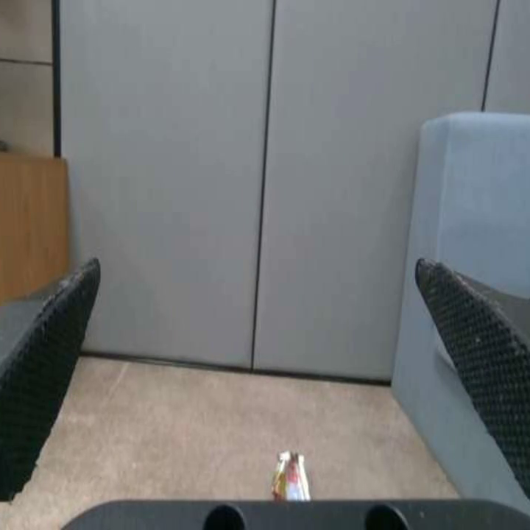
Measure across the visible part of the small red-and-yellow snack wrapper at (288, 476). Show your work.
Actual size: about 5.8 cm
Opposite edges: (274, 476), (306, 476)
Size in the image = 306 - 274 = 32 px
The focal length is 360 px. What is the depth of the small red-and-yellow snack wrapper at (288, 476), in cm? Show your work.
Distance = focal length * actual size / size in the image = 360 * 5.8 / 32 = 65.2 cm
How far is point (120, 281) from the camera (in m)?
1.084
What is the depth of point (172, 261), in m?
1.060
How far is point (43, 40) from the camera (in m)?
0.961
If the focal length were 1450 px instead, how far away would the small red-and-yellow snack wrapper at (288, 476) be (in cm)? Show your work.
Distance = focal length * actual size / size in the image = 1450 * 5.8 / 32 = 262.8 cm
